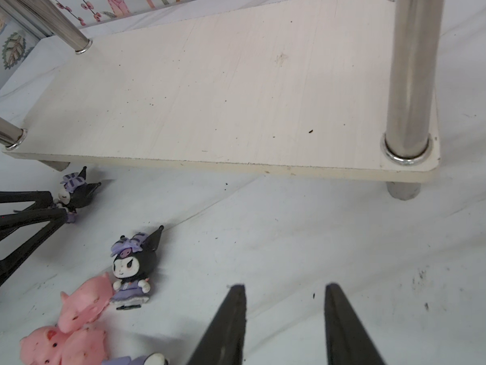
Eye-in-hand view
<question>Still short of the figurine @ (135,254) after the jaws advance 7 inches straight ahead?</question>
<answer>Nope.</answer>
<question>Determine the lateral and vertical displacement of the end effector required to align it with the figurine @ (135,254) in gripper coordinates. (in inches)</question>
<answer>The in-plane displacement from the gripper axis to the figurine @ (135,254) amounts to 5.3 inches left and 4.4 inches down.</answer>
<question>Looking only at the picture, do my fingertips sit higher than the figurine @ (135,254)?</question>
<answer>Nope.</answer>
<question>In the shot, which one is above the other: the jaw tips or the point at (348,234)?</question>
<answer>In the shot, the point at (348,234) is above the jaw tips.</answer>
